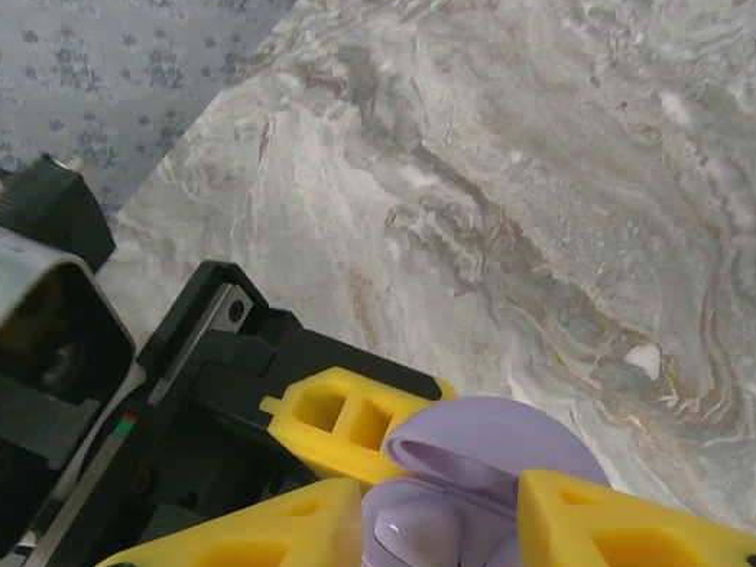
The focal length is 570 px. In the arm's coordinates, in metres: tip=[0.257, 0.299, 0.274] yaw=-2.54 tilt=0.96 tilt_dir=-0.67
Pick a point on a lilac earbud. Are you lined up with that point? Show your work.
Lilac earbud: at (419, 531)
Spot straight below the gripper: (474, 507)
Offset right in the image ≈ -0.009 m
Offset up in the image ≈ -0.005 m
Image right, in the arm's axes = (cos(yaw), sin(yaw)) = (cos(-2.54), sin(-2.54)) = (-0.824, -0.566)
Image up, in the arm's axes = (-sin(yaw), cos(yaw)) = (0.566, -0.824)
Move = offset right × image right + offset up × image up = -0.009 × (-0.824, -0.566) + (-0.005) × (0.566, -0.824) = (0.005, 0.009) m
Target = tip + move = (0.257, 0.299) + (0.005, 0.009) = (0.262, 0.308) m
Distance to move = √(0.005² + 0.009²) = 0.010 m
Lined up (within 0.02 m)? 0.010 < 0.02, so yes
